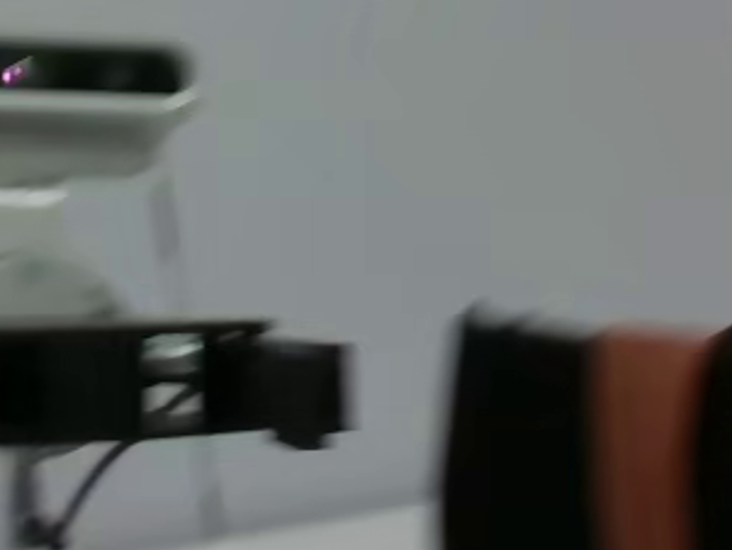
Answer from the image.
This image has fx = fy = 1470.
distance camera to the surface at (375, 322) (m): 0.858
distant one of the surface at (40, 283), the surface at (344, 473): surface at (344, 473)
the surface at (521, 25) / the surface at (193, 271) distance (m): 0.236
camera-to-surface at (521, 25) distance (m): 0.849
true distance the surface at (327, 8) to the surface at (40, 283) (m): 0.358
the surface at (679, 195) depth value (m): 0.892
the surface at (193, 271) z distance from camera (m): 0.823
